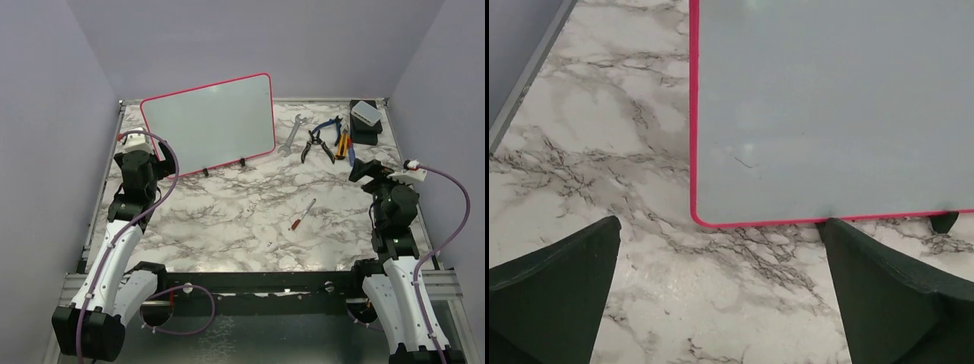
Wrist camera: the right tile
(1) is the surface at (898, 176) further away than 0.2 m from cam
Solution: yes
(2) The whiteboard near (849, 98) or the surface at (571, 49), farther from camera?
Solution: the surface at (571, 49)
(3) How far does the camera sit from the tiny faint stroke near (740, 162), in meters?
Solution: 0.287 m
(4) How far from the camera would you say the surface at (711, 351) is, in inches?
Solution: 12.8 in
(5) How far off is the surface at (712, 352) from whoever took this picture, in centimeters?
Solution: 32.4 cm
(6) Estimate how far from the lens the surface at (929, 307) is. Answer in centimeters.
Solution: 6.9 cm
